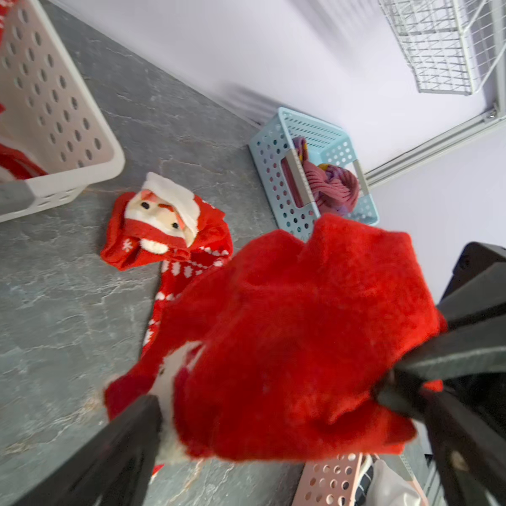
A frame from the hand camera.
Lateral shift needed to align the end effector with the white basket at (51, 118)?
Options: 18.3 centimeters to the right | 18.3 centimeters to the left

18.3 centimeters to the left

How far must the jaws travel forward to reach the level of the white basket at (51, 118)?
Options: 2.3 centimeters | 4.6 centimeters | 17.8 centimeters | 9.1 centimeters

17.8 centimeters

camera view, up or down, to get the fingers pointed at the white basket at (51, 118)
Options: down | up

up

